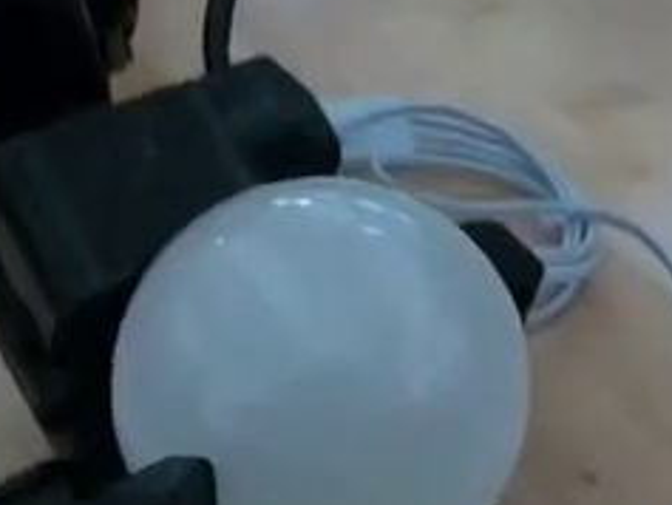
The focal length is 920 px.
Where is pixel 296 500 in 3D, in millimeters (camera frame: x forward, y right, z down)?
(113, -5, 31)

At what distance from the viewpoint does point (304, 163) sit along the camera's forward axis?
181mm

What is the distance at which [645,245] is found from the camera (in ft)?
1.120

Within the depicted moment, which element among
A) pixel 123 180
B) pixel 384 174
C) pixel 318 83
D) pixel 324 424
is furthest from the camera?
pixel 318 83

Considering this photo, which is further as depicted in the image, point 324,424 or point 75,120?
point 75,120

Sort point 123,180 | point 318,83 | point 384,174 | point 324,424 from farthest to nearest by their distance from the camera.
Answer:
point 318,83
point 384,174
point 123,180
point 324,424

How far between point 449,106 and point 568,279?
10.3 centimetres

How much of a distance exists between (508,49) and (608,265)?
151 millimetres

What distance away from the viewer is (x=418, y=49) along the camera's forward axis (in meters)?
0.451

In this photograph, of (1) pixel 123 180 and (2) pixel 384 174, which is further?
(2) pixel 384 174

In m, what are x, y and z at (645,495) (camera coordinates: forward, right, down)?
(0.262, 0.091, 0.071)

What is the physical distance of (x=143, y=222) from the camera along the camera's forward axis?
0.536 ft

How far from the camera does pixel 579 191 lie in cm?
36.3

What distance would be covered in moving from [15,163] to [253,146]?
0.042 m

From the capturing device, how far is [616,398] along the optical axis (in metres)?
0.290

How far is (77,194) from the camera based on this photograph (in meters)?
0.164

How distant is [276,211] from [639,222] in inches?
10.14

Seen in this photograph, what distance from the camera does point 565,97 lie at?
412 mm

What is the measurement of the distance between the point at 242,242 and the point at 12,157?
0.068m

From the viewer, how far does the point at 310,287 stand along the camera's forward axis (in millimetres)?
115

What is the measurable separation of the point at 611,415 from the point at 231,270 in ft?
0.660

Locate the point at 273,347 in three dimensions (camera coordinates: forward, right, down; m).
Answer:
(0.112, -0.007, 0.012)

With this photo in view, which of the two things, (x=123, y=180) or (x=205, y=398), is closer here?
(x=205, y=398)
